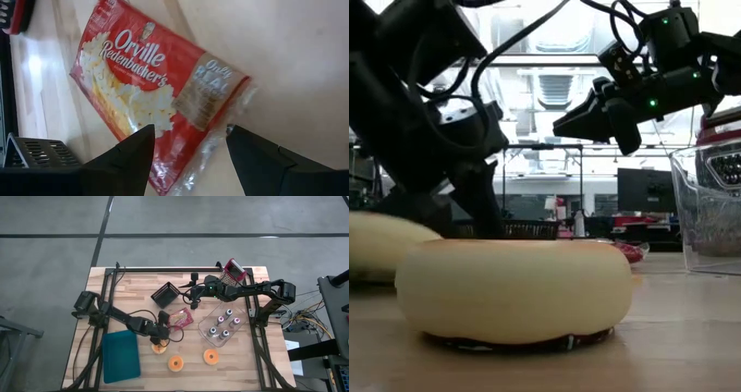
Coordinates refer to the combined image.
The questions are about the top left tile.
Question: What's the fingertip-to-target distance if the target is the red popcorn bag at 158,93, in m?
Answer: 0.03 meters

